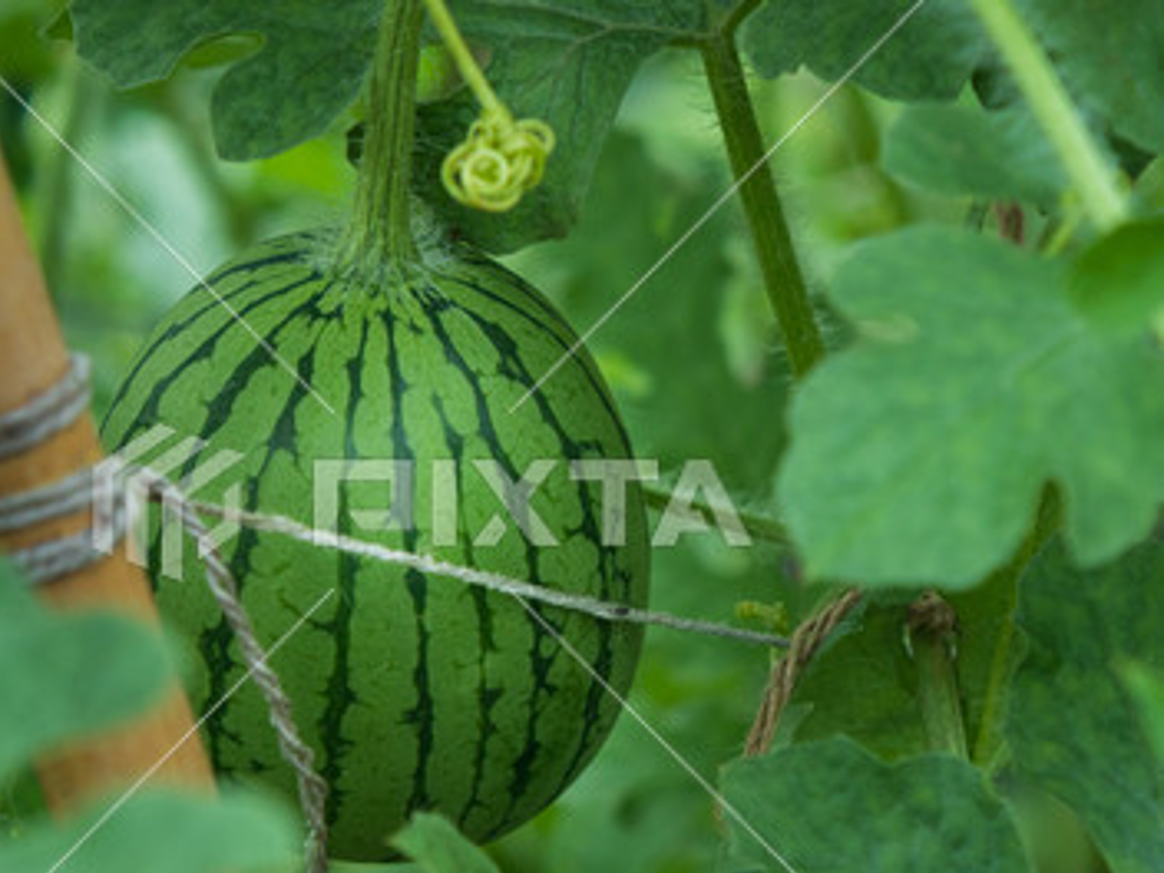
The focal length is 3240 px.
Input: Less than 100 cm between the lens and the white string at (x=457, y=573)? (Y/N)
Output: Y
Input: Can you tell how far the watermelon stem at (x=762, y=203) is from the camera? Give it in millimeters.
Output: 729 mm
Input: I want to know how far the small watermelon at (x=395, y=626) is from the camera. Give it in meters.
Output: 0.666 m
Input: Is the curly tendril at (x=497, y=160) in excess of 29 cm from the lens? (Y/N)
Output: Y
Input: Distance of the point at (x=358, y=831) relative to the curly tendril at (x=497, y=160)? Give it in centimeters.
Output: 15.0 cm
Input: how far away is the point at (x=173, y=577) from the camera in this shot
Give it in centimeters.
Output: 67.7 cm
